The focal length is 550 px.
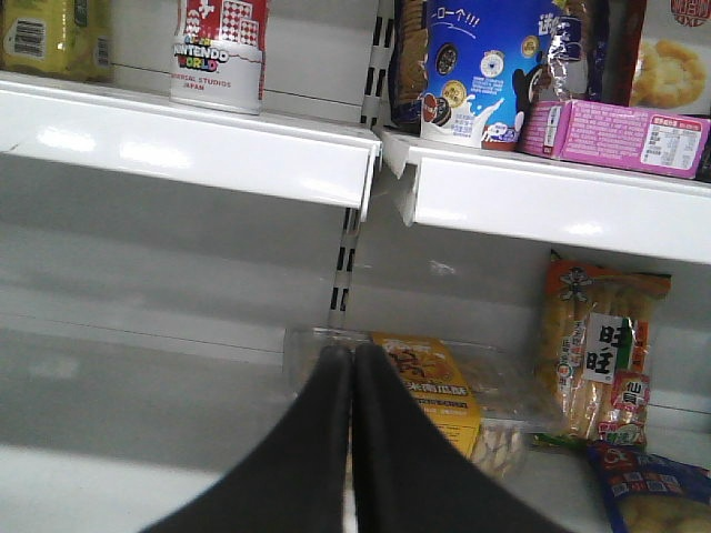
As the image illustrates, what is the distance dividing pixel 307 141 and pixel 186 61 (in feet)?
0.327

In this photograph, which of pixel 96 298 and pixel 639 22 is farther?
pixel 96 298

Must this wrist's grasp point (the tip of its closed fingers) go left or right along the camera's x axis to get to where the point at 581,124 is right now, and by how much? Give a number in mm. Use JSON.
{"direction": "right", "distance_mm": 128}

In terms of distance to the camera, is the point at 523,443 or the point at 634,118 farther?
the point at 523,443

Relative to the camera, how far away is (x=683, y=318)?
637 millimetres

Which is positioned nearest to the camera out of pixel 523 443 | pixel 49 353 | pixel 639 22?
pixel 523 443

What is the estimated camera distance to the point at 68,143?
245 mm

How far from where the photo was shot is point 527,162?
232mm

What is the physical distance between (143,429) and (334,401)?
479mm

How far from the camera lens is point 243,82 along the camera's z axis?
305 millimetres

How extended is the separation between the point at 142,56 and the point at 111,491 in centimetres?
41.3

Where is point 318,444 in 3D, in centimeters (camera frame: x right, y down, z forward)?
(-0.5, 2.8, 7.8)

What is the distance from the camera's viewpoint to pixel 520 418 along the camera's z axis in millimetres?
448

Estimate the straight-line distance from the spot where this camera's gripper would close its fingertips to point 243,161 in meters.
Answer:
0.153

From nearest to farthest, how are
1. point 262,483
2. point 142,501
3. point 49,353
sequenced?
point 262,483
point 142,501
point 49,353

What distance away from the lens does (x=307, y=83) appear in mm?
579

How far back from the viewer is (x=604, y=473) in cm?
50.9

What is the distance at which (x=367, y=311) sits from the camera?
2.078ft

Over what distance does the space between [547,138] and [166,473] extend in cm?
38.9

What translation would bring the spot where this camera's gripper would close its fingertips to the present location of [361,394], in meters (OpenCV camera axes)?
(0.001, -0.005, -0.026)

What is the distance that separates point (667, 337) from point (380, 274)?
1.118 ft

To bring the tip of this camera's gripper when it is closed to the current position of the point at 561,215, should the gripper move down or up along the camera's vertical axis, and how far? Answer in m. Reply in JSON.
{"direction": "up", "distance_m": 0.044}

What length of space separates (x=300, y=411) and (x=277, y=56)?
0.540 metres

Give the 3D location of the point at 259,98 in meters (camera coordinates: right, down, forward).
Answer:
(-0.057, -0.090, 0.324)

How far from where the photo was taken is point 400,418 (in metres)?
0.086

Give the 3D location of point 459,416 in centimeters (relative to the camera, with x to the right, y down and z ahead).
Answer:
(8.2, 13.2, 43.5)

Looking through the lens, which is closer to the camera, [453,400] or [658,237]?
[658,237]
